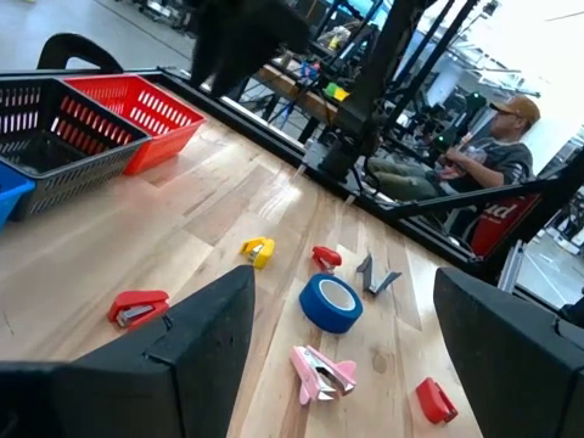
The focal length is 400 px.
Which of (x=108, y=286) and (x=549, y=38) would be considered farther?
(x=549, y=38)

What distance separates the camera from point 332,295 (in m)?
0.402

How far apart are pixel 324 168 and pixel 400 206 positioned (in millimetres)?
167

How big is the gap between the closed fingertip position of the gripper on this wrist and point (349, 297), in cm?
31.3

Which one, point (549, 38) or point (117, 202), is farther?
point (549, 38)

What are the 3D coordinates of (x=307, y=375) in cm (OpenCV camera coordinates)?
(1.2, 12.3, 30.7)

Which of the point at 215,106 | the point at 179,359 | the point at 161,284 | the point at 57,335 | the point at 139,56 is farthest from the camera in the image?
the point at 139,56

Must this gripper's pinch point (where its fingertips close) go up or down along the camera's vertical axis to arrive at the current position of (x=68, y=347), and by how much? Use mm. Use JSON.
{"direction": "down", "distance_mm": 58}

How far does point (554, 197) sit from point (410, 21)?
413mm

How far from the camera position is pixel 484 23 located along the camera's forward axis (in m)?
3.652

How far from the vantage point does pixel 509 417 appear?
71mm

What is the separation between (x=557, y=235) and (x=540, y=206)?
3.341 meters

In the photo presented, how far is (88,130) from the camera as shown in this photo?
1.303 feet

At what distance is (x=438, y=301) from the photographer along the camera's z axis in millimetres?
105

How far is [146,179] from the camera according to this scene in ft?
1.475

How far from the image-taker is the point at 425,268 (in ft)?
2.227

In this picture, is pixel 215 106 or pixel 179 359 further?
pixel 215 106

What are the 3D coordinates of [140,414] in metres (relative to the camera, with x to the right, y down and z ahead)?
(-0.019, 0.025, 0.050)

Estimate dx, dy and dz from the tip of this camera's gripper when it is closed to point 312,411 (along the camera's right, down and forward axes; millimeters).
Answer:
(0, 126, 187)

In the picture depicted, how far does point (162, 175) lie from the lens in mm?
473

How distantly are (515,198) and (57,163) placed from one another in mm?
757

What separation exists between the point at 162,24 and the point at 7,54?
8.811ft

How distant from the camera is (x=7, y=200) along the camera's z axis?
0.789 ft

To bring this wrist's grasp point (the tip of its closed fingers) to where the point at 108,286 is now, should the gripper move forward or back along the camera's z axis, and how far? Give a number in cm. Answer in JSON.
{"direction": "forward", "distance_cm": 18.9}

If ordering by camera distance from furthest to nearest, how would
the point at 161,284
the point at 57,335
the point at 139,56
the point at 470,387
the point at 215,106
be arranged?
the point at 139,56
the point at 215,106
the point at 161,284
the point at 57,335
the point at 470,387

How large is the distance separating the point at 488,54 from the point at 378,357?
13.652ft

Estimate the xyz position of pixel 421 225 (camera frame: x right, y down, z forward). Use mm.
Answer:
(263, 14, 785)
